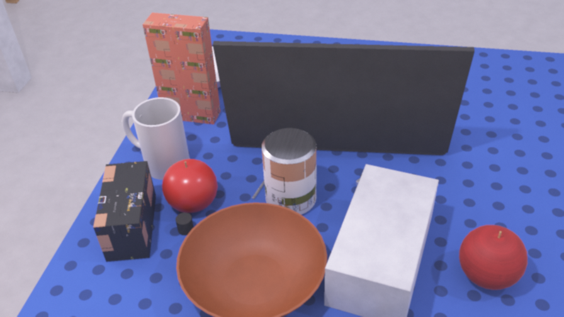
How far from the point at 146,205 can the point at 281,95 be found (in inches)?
9.70

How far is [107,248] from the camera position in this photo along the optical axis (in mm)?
786

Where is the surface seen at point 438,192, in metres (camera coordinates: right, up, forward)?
(0.231, -0.051, 0.879)

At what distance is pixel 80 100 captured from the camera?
2.449 metres

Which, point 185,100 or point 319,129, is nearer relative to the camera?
point 319,129

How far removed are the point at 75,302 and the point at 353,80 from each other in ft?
1.543

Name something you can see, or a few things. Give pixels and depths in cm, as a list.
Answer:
- box [184, 64]: 94.6 cm
- cap [184, 223]: 82.1 cm

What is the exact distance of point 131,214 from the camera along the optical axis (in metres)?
0.770

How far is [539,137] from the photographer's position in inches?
37.92

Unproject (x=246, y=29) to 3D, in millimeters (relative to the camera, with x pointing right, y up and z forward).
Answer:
(-169, 610, 2825)

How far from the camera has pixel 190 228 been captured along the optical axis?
0.832m

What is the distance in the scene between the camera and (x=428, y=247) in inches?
31.65

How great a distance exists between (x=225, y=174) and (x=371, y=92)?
0.849 feet

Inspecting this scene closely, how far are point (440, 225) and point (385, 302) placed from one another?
0.614 ft

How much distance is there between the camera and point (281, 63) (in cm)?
81.4

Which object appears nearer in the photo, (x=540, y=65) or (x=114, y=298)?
(x=114, y=298)

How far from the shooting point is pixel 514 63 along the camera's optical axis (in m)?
1.124

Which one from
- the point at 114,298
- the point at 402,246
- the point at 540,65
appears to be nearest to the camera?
the point at 402,246
